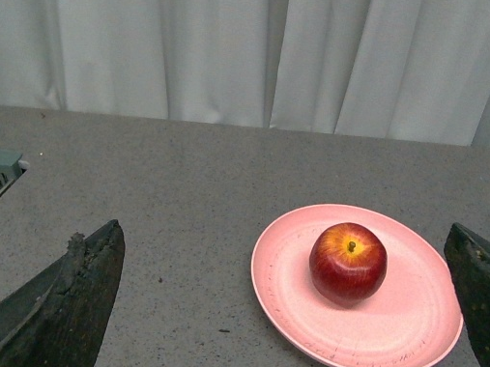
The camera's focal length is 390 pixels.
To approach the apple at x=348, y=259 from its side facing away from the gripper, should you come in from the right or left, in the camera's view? right
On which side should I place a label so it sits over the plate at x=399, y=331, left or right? right
